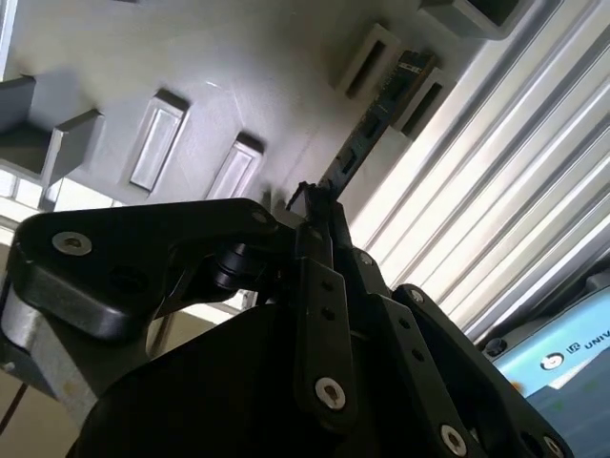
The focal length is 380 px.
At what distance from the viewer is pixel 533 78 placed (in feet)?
0.706

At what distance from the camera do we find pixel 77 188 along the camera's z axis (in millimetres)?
230

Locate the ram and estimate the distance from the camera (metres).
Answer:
[377, 119], 0.141 metres

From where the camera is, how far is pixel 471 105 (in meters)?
0.221

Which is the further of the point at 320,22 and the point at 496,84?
the point at 496,84

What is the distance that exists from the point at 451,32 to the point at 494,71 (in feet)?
0.124

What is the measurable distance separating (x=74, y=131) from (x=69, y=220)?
0.134 meters

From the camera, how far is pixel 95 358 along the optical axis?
2.50 inches

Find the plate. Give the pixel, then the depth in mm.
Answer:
[237, 68], 197 mm

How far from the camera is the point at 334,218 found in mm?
144

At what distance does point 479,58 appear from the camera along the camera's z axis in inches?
8.19

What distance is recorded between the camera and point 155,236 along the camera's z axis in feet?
0.275

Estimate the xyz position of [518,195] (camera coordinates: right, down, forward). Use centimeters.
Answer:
(14.5, -2.2, 25.2)

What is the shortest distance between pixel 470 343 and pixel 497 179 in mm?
176

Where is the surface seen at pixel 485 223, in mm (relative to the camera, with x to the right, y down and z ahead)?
(127, -3, 261)

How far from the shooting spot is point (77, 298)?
2.51 inches

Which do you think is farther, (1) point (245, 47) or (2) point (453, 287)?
(2) point (453, 287)

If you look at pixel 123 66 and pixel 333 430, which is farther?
pixel 123 66

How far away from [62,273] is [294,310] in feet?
0.149
